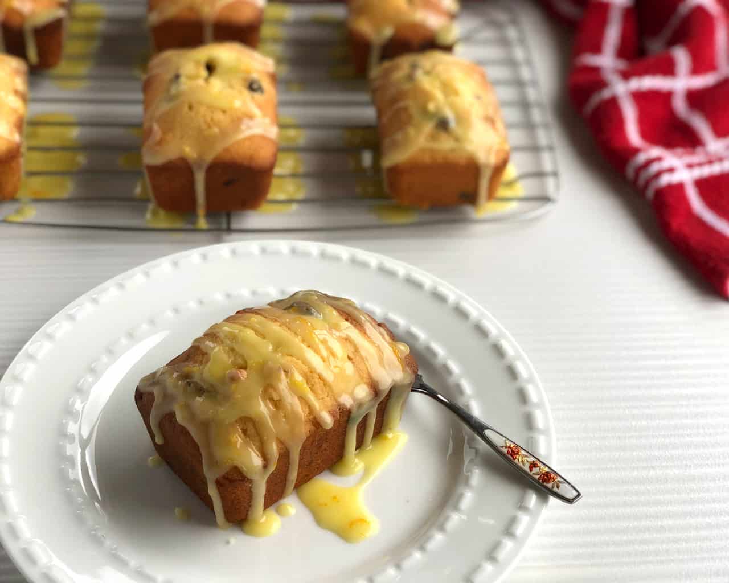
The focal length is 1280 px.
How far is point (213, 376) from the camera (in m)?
0.42
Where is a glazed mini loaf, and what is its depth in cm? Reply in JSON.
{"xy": [275, 400], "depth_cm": 42.0}
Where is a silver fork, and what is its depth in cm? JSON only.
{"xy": [508, 449], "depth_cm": 44.5}
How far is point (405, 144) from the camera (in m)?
0.56
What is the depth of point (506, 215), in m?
0.58
